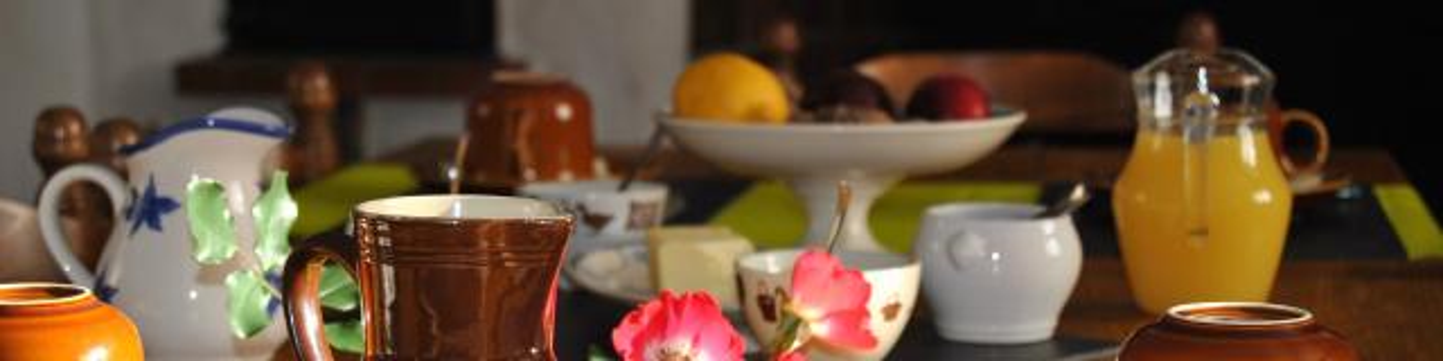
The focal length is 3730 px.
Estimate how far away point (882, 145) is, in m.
2.925
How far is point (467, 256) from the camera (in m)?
1.997
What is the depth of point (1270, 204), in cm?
278.0
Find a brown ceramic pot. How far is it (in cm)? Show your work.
Position in the image: (528, 131)
Opposite edges: (470, 143), (589, 120)
Apparent size = √((589 − 470)² + (143 − 120)²) = 121 px
Real size ≈ 10.8 cm
Depth = focal length × real size ÷ apparent size = 3730 × 10.8 ÷ 121 = 332.9 cm
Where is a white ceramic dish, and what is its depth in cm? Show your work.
Position in the image: (842, 156)
Opposite edges: (684, 147), (1022, 120)
Apparent size = √((1022 − 684)² + (147 − 120)²) = 339 px
Real size ≈ 26.8 cm
Depth = focal length × real size ÷ apparent size = 3730 × 26.8 ÷ 339 = 294.9 cm
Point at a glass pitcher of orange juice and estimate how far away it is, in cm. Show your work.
Position in the image: (1200, 183)
Opposite edges: (1198, 301), (1205, 53)
Apparent size = √((1205 − 1198)² + (301 − 53)²) = 248 px
Real size ≈ 18.6 cm
Depth = focal length × real size ÷ apparent size = 3730 × 18.6 ÷ 248 = 279.8 cm
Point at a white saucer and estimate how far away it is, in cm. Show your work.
Position in the image: (621, 274)
Opposite edges: (567, 262), (736, 303)
Apparent size = √((736 − 567)² + (303 − 262)²) = 174 px
Real size ≈ 13.4 cm
Depth = focal length × real size ÷ apparent size = 3730 × 13.4 ÷ 174 = 287.3 cm
